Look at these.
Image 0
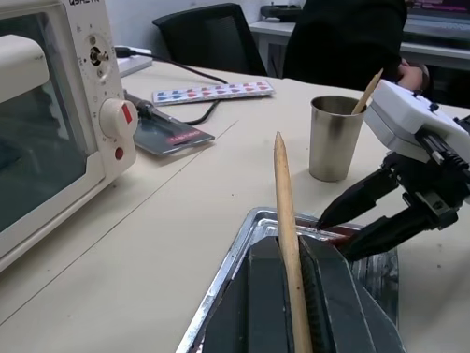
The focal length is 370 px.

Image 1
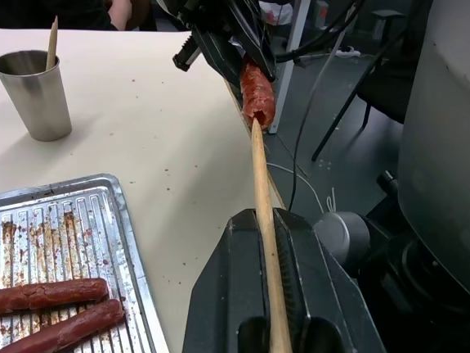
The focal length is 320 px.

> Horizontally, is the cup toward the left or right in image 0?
right
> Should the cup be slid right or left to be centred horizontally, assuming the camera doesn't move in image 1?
right
